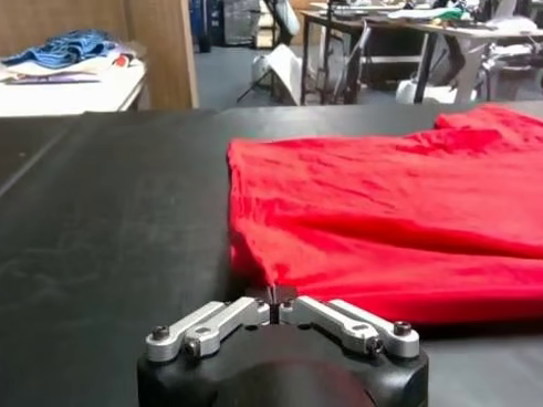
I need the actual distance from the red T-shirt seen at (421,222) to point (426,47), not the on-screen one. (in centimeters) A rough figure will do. 233
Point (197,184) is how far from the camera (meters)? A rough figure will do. 0.40
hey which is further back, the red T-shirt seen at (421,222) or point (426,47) point (426,47)
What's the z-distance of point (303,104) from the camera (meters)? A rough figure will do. 3.29
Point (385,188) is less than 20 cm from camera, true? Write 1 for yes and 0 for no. 0
